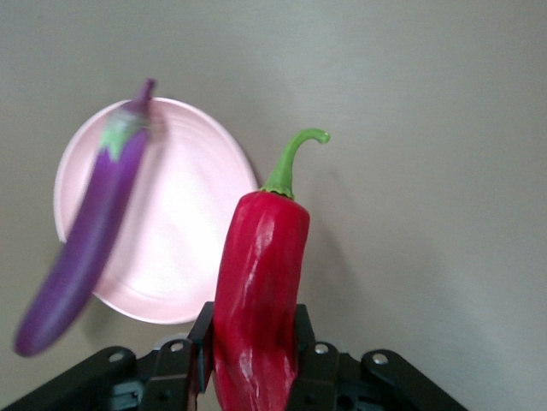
Operator: Can you tell me which is farther away, the point at <92, 324> or the point at <225, 154>?
Options: the point at <225, 154> | the point at <92, 324>
Robot: the point at <92, 324>
Operator: Can you tell me which is farther away, the point at <110, 318> or the point at <192, 345>?
Options: the point at <192, 345> | the point at <110, 318>
Robot: the point at <110, 318>
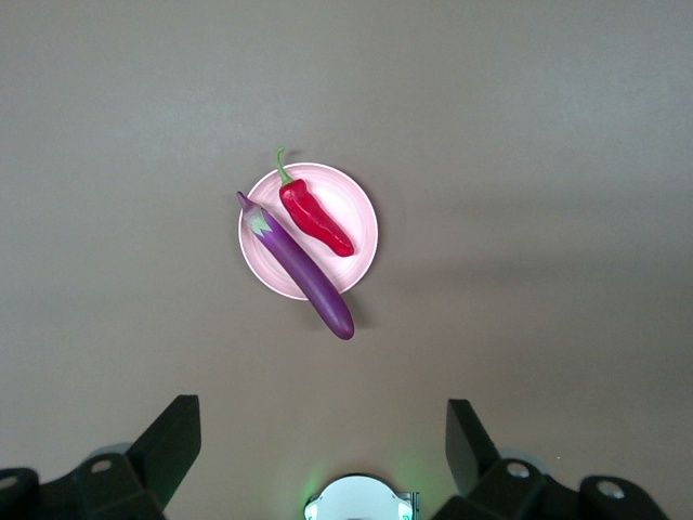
Operator: Can you tell me which is farther away, the point at <129, 122> or the point at <14, 353>?
Options: the point at <14, 353> | the point at <129, 122>
Robot: the point at <14, 353>
